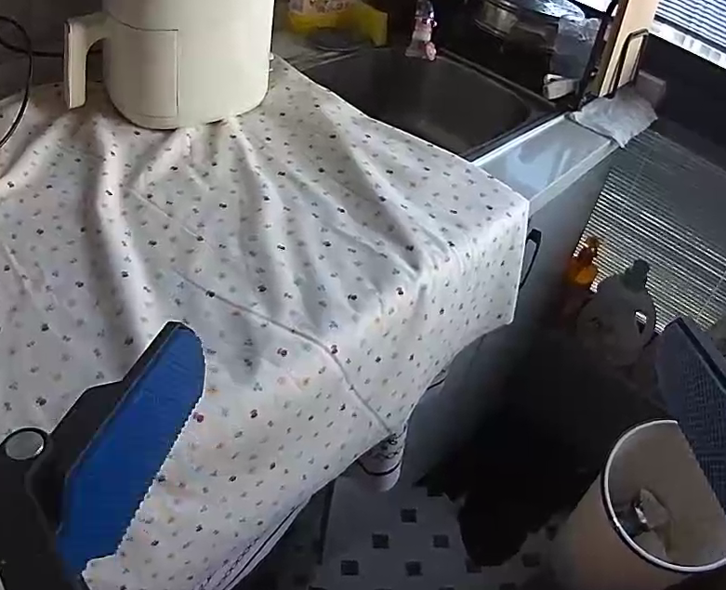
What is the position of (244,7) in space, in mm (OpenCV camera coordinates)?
(-144, -322, 588)

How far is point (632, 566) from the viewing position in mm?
606

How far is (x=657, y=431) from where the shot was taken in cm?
72.2

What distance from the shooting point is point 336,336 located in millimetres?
480

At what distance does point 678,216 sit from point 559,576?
749 millimetres

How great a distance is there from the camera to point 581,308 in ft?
4.01

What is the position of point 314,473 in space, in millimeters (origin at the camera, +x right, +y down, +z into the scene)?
(-50, 180, 553)

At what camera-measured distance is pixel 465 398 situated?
43.50 inches

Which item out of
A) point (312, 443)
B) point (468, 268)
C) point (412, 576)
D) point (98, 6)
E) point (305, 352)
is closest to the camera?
point (305, 352)

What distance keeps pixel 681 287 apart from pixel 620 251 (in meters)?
0.16

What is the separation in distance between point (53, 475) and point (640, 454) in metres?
0.85

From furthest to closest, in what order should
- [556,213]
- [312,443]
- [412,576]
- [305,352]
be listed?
[412,576] → [556,213] → [312,443] → [305,352]

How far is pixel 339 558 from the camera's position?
1219 millimetres

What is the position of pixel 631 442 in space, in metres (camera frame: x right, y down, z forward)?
(0.362, 0.223, 0.721)

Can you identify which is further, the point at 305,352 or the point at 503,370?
the point at 503,370

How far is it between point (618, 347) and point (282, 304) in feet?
3.09

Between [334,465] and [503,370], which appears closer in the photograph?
[334,465]

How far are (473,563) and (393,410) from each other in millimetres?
849

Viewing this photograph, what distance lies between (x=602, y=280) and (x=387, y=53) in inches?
26.35

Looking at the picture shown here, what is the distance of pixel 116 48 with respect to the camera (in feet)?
1.92

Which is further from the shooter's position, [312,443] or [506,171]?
[506,171]

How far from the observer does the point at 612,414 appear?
1.25 meters

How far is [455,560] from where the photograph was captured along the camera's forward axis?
1.24 meters
